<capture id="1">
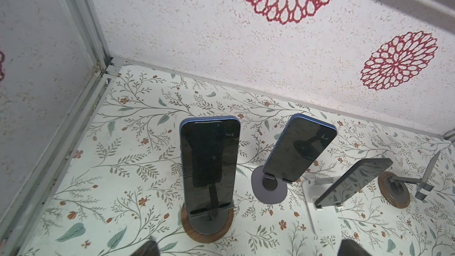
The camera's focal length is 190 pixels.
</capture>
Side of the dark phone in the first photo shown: right.
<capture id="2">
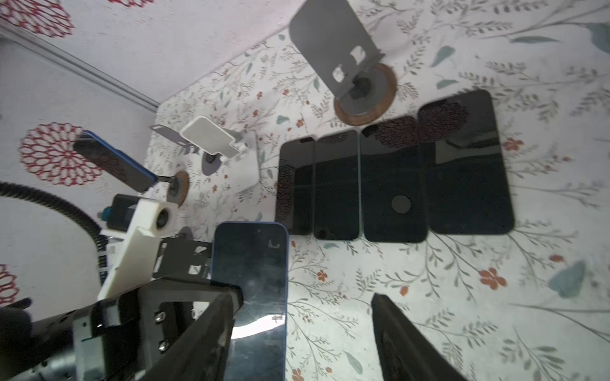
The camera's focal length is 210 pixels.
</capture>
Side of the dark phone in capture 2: right.
